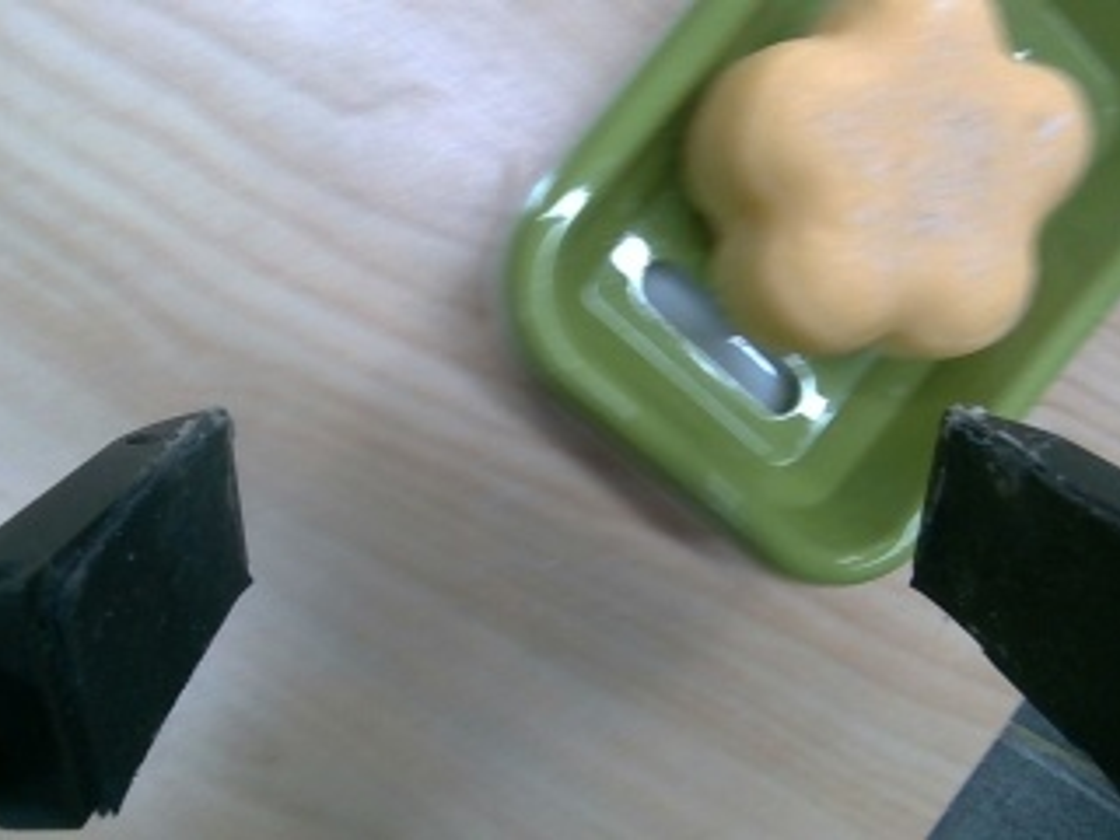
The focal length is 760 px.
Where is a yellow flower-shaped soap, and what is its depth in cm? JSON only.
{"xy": [887, 155], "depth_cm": 12.1}
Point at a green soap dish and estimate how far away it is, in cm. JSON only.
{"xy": [803, 467], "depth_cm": 16.2}
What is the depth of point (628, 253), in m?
0.15
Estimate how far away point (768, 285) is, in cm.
12.5
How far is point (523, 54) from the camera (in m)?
0.15
